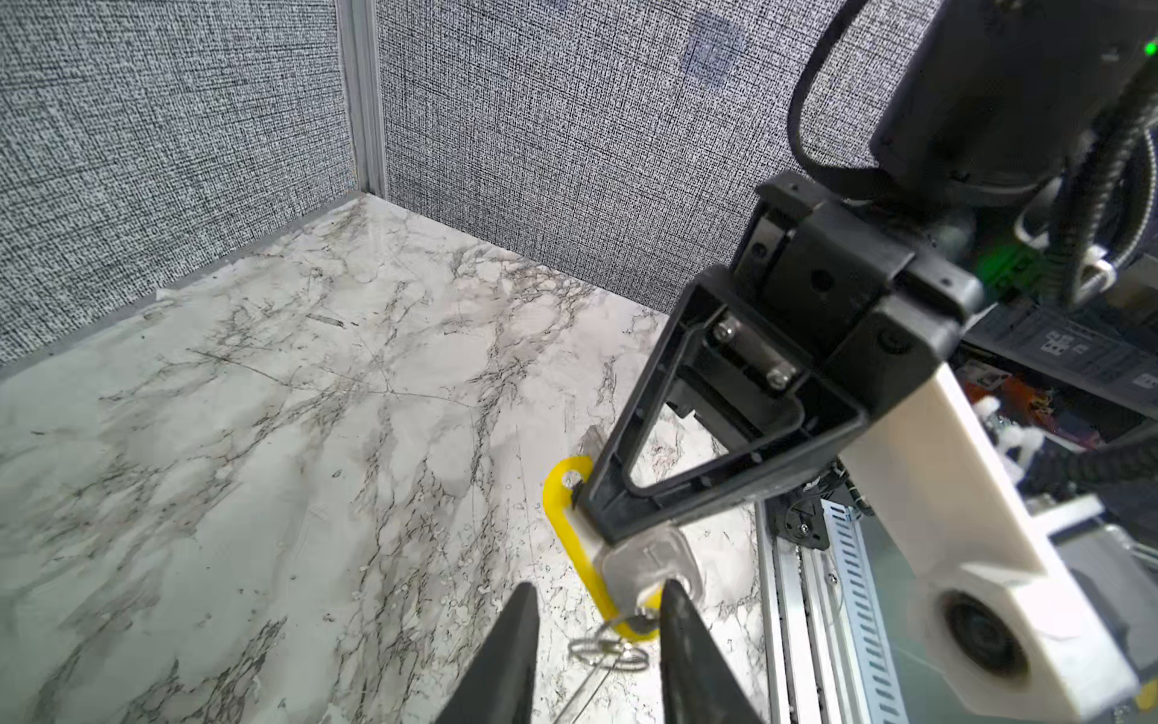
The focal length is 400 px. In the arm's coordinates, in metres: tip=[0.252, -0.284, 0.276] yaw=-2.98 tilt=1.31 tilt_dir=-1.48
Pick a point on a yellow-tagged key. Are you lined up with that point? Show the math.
Yellow-tagged key: at (560, 513)
Going straight down, the gripper lands at: (584, 618)
Offset right in the picture ≈ -0.007 m
Offset up in the picture ≈ 0.022 m
Picture right, in the arm's axes = (cos(yaw), sin(yaw)) = (cos(-2.98), sin(-2.98)) = (-0.987, -0.161)
Picture up, in the arm's axes = (-sin(yaw), cos(yaw)) = (0.161, -0.987)
Move = offset right * picture right + offset up * picture up = -0.007 * (-0.987, -0.161) + 0.022 * (0.161, -0.987) = (0.010, -0.021) m
Goal = tip + move = (0.252, -0.284) + (0.010, -0.021) = (0.262, -0.305) m
Distance to move = sqrt(0.010^2 + (-0.021)^2) = 0.023 m
Lined up (within 0.02 m)? 0.023 >= 0.02, so no
